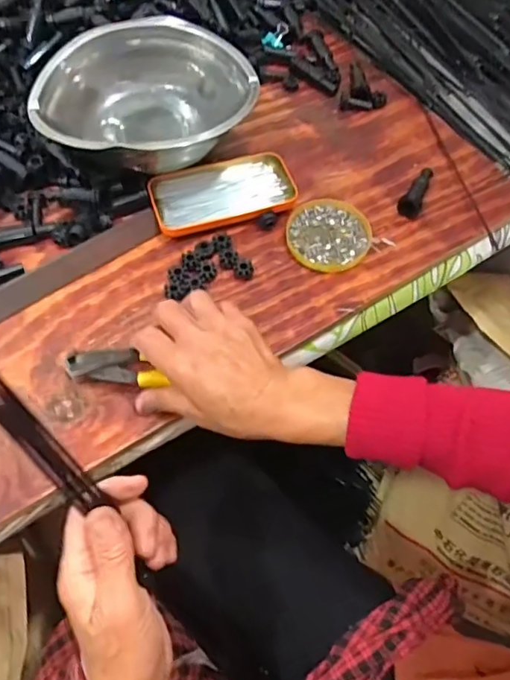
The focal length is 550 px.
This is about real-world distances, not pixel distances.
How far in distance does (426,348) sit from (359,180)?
58.6 centimetres

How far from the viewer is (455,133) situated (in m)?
0.651

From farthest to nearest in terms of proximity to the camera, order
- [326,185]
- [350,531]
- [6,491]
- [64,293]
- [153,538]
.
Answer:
[350,531] → [326,185] → [64,293] → [6,491] → [153,538]

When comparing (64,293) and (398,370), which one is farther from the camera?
(398,370)

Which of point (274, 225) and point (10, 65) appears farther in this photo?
point (10, 65)

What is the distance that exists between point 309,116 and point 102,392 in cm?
41.4

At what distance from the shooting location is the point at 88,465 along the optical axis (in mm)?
440

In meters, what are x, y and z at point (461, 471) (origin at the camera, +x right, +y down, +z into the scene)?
(0.128, 0.082, 0.345)

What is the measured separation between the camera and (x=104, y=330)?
1.646 ft

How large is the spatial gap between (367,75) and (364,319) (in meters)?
0.340

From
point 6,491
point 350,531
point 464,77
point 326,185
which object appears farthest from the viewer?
point 350,531

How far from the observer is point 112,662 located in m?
0.319

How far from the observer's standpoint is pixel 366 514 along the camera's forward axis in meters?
1.101

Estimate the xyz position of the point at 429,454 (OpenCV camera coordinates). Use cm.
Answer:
(11.0, 7.2, 34.9)

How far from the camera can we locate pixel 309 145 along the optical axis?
2.081 feet

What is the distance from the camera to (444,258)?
575 millimetres

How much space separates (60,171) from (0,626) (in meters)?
0.563

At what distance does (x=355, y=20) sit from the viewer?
75.4 cm

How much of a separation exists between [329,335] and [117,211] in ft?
0.826

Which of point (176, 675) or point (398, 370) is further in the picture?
point (398, 370)

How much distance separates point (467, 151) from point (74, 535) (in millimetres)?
573

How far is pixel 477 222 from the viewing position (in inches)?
22.77

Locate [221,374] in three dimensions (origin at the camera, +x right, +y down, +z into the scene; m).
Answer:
(-0.024, 0.025, 0.402)
